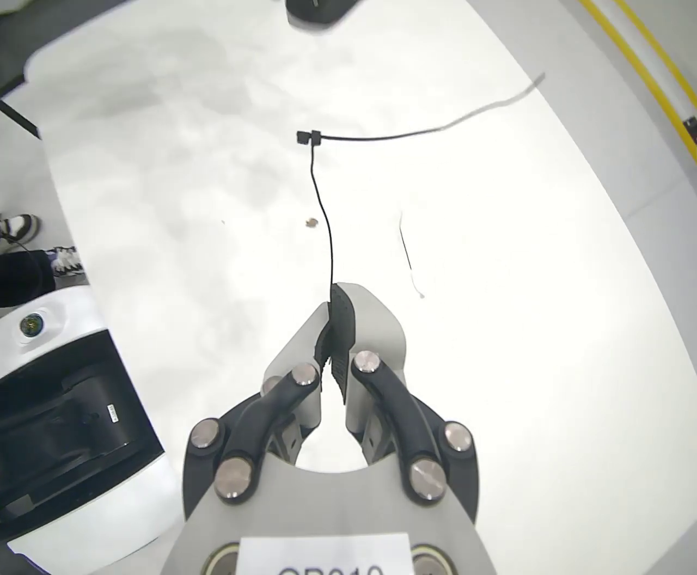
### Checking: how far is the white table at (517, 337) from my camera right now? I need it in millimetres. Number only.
286

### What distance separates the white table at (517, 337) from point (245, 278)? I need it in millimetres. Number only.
304

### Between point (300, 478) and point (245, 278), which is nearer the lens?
point (300, 478)

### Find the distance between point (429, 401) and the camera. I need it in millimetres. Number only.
272

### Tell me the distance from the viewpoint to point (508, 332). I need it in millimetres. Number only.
286

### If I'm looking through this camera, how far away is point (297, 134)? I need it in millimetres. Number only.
304

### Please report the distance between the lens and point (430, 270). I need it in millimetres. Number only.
293

